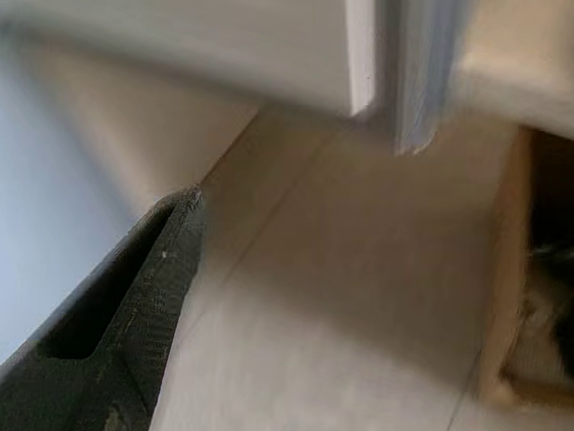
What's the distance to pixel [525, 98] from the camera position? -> 41.0 cm, roughly.
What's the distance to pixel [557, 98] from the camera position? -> 39.5 cm, roughly.
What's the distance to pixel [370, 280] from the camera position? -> 123.3 cm, roughly.
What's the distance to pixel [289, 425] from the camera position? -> 109.5 cm, roughly.
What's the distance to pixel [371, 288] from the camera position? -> 122.3 cm, roughly.
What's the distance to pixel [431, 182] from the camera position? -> 134.9 cm, roughly.
